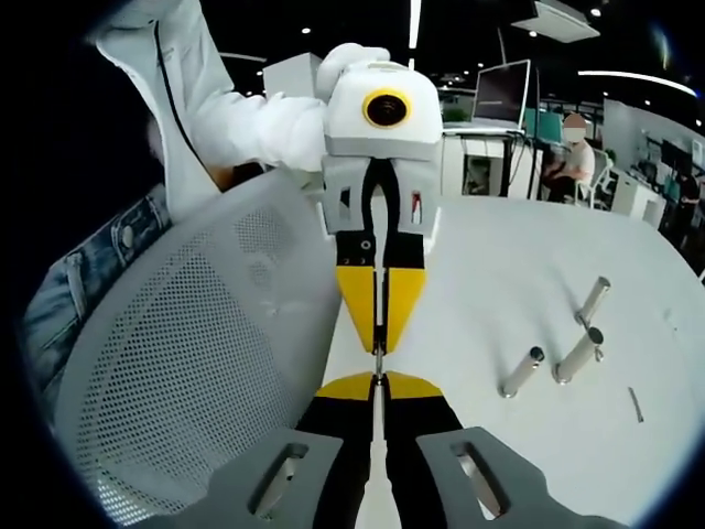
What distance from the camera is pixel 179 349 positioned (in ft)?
0.428

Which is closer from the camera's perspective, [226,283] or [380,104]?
[380,104]

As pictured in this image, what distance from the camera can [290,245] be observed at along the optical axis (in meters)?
0.267

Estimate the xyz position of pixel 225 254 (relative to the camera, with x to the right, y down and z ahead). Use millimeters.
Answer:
(-133, -15, 193)

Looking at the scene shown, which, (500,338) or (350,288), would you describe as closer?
(350,288)

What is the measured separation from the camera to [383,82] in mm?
93

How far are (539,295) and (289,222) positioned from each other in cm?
32.9

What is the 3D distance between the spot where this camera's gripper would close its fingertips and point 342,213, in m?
0.097

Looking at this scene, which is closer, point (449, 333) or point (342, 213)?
point (342, 213)

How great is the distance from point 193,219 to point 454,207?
18.27 inches

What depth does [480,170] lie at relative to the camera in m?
2.276

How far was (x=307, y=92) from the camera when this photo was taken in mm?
2991

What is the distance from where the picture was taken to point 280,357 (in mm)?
213

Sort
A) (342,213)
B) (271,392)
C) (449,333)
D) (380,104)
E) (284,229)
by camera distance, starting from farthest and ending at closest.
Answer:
(284,229)
(449,333)
(271,392)
(342,213)
(380,104)

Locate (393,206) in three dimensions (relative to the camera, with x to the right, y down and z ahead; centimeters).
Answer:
(1.8, -4.1, 14.6)

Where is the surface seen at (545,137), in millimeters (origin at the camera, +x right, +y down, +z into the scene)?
(1330, -986, 1139)

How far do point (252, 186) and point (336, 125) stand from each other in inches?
5.91

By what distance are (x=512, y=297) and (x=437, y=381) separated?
0.149 meters

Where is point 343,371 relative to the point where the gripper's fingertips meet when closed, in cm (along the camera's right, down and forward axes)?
(-2.5, 3.2, 7.6)

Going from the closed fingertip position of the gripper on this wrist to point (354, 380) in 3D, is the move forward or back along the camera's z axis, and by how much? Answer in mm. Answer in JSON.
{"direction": "back", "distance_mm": 27}

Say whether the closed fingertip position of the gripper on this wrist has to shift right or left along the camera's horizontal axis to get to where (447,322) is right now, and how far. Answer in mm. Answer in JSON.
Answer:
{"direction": "right", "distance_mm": 82}

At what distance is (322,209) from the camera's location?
138 millimetres

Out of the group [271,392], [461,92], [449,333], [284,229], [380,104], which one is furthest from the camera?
[461,92]

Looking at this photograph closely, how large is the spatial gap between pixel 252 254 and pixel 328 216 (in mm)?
130

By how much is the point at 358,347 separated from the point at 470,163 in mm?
2720

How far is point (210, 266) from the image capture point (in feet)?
0.581

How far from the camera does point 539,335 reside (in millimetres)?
197
